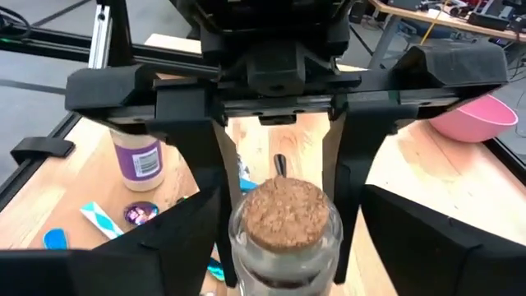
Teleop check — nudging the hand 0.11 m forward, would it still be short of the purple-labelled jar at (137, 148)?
yes
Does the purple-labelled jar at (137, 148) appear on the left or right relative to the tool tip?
Left.
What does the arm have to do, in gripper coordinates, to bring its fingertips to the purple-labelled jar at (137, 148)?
0.138 m to the left, 0.037 m down, 0.154 m forward.
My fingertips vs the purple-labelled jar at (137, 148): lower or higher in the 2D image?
Lower.
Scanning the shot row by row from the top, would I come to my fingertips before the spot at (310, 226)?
Yes.
